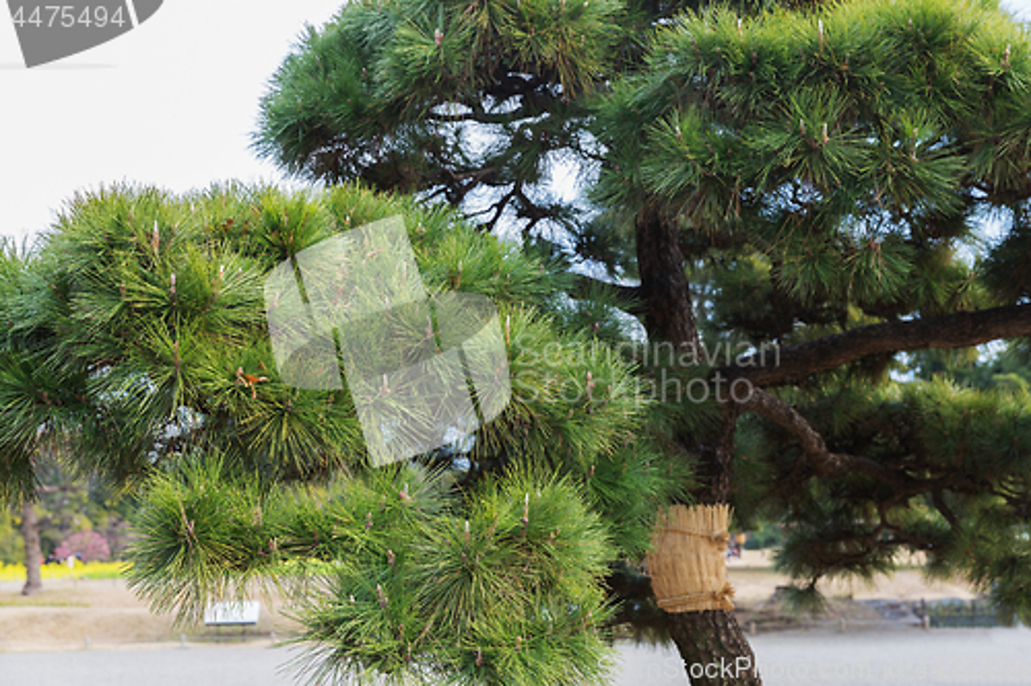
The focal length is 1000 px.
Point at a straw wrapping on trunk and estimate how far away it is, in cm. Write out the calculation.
Location: (691, 559)
Edges: (689, 610), (695, 505)
Size in the image = √((695 - 689)² + (610 - 505)²) = 105 px
Actual size ≈ 38.0 cm
Distance = focal length · actual size / size in the image = 1000 · 38.0 / 105 = 361.9 cm
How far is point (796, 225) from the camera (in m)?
3.038
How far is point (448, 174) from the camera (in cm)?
377.1
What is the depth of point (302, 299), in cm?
251.6
